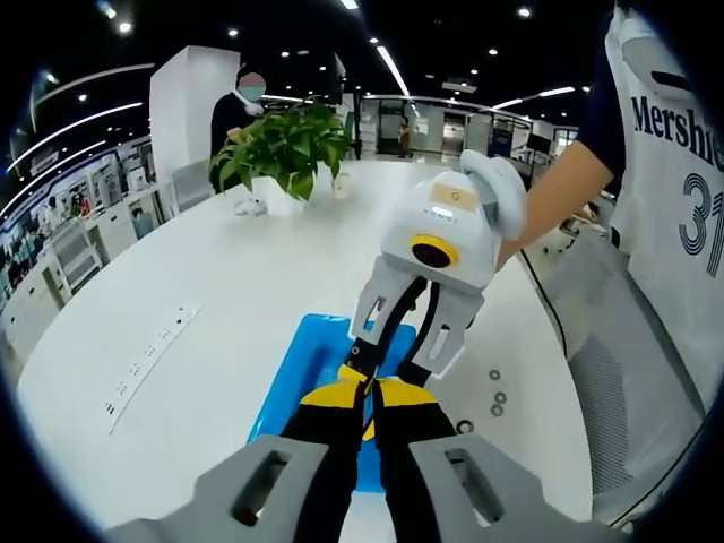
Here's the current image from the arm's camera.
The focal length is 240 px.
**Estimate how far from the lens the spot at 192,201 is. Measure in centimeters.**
181.4 cm

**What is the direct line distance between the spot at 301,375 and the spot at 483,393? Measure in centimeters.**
20.2 cm

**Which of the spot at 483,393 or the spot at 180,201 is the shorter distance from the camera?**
the spot at 483,393

